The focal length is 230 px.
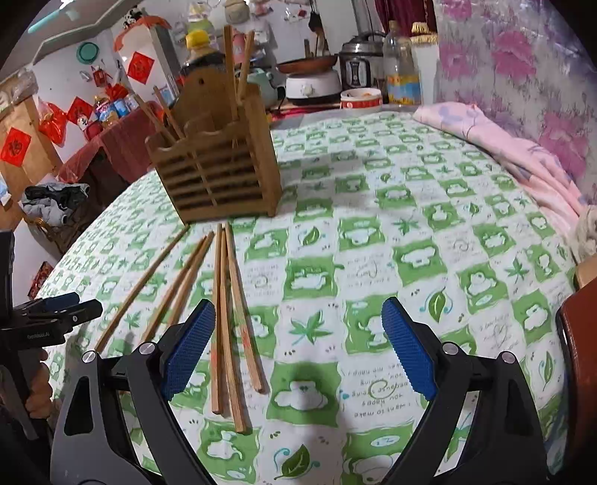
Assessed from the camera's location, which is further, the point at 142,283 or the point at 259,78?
the point at 259,78

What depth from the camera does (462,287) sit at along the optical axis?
0.474ft

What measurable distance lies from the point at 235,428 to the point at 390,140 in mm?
462

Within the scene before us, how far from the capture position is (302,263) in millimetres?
203

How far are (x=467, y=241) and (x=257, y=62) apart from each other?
2.274 m

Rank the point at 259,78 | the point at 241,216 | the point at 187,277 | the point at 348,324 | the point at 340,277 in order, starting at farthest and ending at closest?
the point at 259,78
the point at 241,216
the point at 187,277
the point at 340,277
the point at 348,324

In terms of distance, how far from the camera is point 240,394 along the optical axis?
0.412ft

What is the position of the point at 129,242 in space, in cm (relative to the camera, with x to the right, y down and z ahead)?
(-28.5, 0.5, 30.9)

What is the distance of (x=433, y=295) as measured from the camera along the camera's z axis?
148mm

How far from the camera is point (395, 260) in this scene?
0.597 feet

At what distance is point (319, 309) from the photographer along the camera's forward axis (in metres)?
0.165

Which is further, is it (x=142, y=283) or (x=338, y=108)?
(x=338, y=108)

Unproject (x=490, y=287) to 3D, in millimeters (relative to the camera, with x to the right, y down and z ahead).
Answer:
(154, 39, 135)

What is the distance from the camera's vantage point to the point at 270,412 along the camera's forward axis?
0.373ft

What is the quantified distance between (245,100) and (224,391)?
0.252 meters

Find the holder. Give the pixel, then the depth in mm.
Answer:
[220, 175], 250 mm

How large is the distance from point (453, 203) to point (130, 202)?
65.9 cm

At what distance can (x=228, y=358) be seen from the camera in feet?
0.473
